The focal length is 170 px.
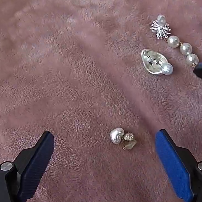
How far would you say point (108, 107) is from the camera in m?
0.14

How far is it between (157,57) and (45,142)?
107mm

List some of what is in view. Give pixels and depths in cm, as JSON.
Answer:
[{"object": "pink plush blanket", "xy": [52, 36], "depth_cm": 14.7}, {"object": "pearl", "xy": [153, 62], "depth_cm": 13.2}, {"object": "small pearl-and-gold earring", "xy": [122, 139], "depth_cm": 13.7}]

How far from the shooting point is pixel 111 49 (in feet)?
0.47

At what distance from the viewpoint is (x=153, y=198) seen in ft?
0.43

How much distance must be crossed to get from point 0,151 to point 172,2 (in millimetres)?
226

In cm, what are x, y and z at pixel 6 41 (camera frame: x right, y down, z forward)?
(-9.9, -6.0, 14.9)

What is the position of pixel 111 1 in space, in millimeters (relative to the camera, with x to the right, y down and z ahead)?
(10, -99, 149)

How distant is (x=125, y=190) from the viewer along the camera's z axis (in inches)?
5.22

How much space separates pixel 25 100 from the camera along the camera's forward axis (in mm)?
142

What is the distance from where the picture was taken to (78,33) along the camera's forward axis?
0.15 metres

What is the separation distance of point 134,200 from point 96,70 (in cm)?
12.0

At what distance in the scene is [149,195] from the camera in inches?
5.19

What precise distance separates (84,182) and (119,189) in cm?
3.0

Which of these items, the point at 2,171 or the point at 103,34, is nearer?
the point at 2,171

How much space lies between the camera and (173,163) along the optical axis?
0.09m

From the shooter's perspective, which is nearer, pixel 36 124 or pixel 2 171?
pixel 2 171
